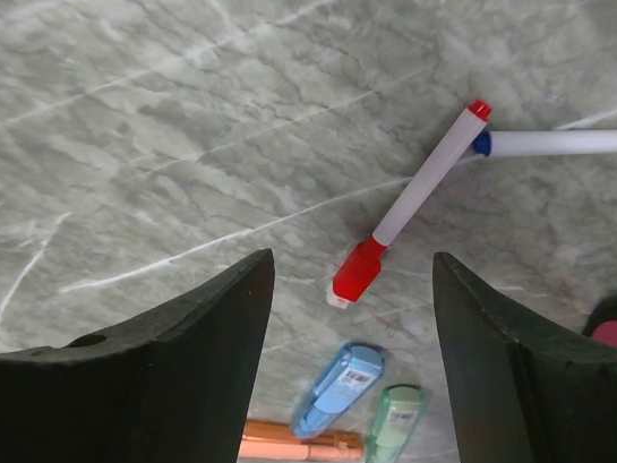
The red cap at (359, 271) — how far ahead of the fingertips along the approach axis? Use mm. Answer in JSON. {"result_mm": 23}
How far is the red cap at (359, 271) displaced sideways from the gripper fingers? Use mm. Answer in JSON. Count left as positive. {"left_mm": -2}
